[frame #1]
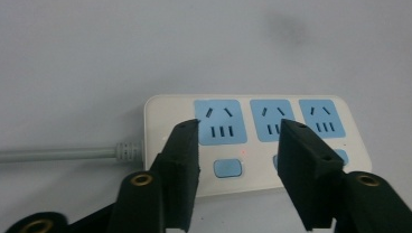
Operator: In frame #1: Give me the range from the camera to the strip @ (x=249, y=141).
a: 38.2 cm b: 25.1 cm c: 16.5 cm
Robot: c
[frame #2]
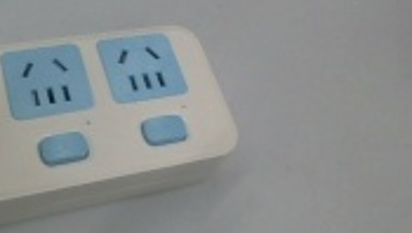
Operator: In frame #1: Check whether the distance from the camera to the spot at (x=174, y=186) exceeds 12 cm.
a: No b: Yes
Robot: a
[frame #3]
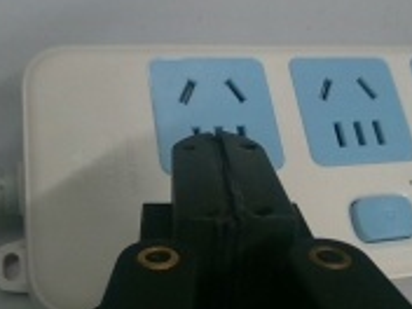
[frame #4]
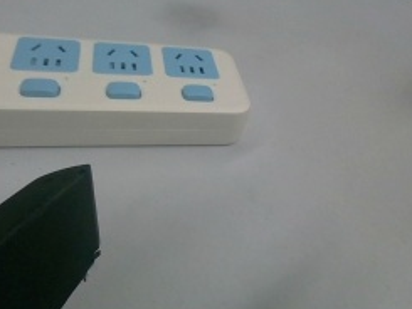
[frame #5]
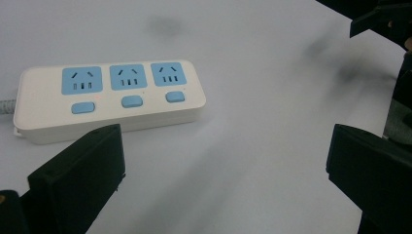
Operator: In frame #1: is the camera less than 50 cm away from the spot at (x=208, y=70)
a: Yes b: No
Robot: a
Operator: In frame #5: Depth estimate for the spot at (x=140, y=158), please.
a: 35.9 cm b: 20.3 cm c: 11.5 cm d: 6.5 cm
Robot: b
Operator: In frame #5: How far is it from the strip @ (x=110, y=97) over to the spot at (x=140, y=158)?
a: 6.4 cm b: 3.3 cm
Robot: a
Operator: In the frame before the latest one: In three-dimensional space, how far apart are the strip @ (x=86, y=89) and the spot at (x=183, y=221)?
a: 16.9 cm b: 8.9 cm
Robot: b
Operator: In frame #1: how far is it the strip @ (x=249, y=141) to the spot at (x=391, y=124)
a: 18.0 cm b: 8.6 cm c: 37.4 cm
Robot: a
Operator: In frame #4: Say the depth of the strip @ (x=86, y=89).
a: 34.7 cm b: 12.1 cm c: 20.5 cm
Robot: c
